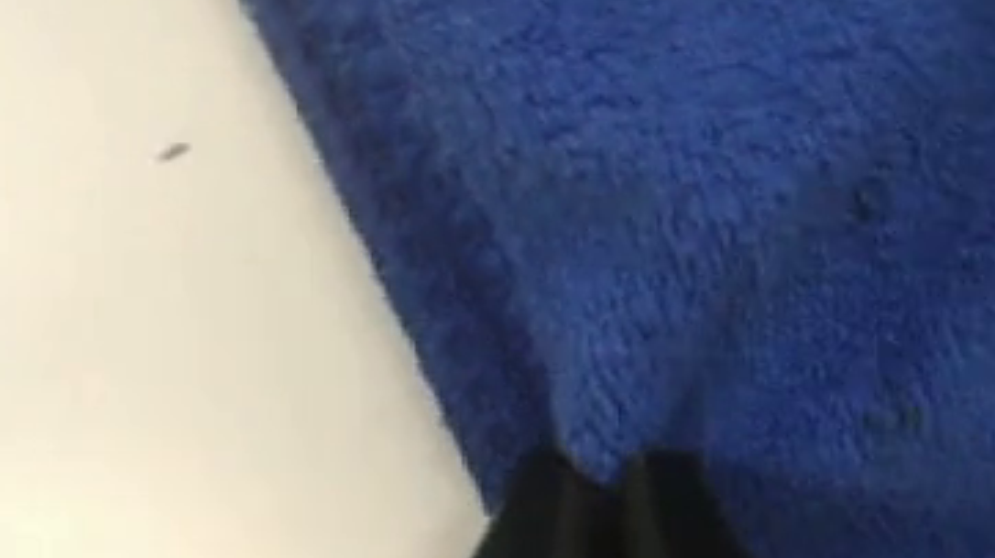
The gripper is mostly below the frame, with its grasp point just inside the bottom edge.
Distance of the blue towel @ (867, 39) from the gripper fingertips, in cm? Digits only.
5.1
